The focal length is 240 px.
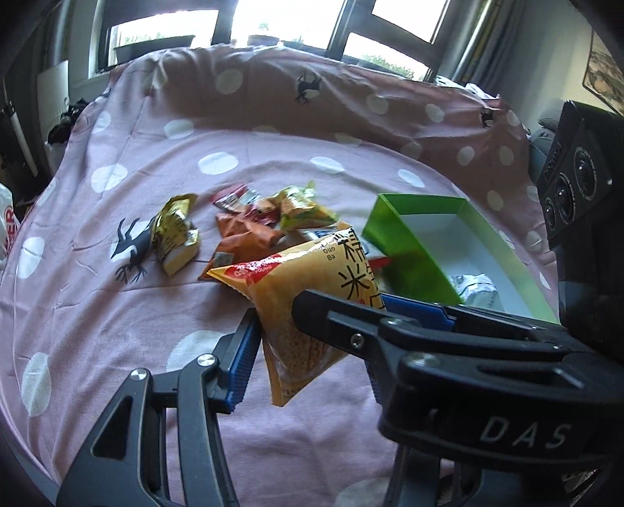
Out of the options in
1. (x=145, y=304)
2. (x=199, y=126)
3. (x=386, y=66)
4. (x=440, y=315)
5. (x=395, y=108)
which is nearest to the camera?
(x=440, y=315)

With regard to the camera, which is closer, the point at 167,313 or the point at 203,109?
the point at 167,313

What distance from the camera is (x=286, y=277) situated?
0.352ft

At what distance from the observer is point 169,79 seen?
0.385 m

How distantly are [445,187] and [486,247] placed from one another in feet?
0.948

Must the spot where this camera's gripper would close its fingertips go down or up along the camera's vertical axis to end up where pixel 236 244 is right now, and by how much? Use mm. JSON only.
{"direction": "up", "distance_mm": 44}

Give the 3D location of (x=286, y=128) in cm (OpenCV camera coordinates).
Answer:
(-6.6, -30.9, 52.7)

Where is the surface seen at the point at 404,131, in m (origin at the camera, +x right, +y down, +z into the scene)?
(0.261, -0.352, 0.584)

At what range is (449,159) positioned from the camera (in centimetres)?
61.3

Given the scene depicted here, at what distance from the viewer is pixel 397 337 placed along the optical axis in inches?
2.38

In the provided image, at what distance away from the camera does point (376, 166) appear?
0.494 metres

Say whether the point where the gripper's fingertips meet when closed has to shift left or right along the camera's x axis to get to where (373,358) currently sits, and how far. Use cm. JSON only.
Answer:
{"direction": "right", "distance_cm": 1.8}

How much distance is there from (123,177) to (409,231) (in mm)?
417

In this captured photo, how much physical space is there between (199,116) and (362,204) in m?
0.428

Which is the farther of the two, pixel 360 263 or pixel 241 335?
pixel 360 263

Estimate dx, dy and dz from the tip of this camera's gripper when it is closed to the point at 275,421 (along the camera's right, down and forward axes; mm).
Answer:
(-28, 92, 18)

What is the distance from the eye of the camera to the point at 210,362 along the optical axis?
73 mm

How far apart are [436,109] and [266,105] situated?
1.713 ft

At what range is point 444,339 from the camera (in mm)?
52

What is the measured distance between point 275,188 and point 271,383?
0.297m

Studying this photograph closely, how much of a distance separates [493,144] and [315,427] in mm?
909

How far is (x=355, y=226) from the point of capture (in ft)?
1.100

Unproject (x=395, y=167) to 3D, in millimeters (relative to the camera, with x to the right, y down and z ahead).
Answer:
(198, -210, 522)

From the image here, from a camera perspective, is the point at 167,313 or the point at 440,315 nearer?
the point at 440,315

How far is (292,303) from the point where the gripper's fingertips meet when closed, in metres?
0.029

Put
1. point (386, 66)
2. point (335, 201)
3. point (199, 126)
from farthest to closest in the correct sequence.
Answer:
point (386, 66), point (199, 126), point (335, 201)

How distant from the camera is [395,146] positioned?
23.34 inches
